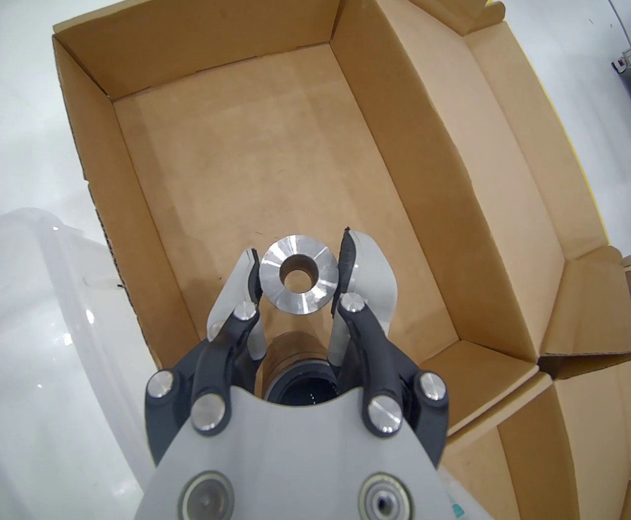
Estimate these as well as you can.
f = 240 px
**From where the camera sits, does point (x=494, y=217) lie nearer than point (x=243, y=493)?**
No

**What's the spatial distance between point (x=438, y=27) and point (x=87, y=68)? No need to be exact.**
30 cm

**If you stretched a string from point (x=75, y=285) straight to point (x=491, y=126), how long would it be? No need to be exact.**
32 cm

